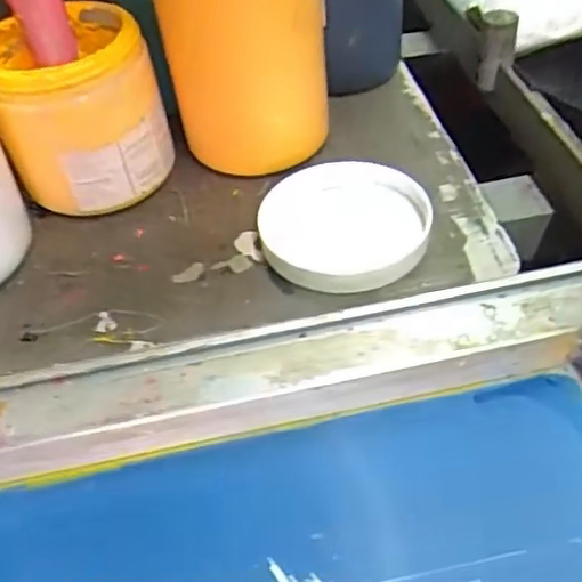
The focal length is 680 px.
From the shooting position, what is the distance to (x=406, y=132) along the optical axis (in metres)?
0.454

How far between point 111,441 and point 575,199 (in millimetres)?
293

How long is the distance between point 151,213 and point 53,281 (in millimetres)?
70

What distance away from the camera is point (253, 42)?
1.548ft

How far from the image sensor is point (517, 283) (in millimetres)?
318

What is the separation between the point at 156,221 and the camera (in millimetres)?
409

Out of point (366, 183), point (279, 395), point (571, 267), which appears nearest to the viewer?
point (279, 395)

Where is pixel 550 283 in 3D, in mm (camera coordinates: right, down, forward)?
(120, -3, 314)

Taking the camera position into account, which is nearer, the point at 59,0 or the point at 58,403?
the point at 58,403

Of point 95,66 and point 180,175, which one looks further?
point 180,175

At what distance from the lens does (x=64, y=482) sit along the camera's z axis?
293 mm

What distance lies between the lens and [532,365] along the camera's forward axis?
0.995ft

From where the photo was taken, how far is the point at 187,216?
0.412m

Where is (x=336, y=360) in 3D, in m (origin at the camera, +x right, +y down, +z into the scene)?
(0.019, 0.030, 0.292)

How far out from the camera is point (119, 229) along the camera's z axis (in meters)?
0.407

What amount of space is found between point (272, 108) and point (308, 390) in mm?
329

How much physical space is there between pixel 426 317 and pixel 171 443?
0.412 feet

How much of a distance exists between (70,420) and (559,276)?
228 mm

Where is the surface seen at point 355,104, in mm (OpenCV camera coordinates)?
(46, -134, 494)

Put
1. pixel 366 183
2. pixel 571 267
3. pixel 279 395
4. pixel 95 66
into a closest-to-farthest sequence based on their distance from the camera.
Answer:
pixel 279 395 → pixel 571 267 → pixel 95 66 → pixel 366 183

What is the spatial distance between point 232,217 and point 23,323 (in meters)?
0.130

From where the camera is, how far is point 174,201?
0.420 metres

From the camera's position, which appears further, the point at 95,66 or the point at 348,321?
the point at 95,66
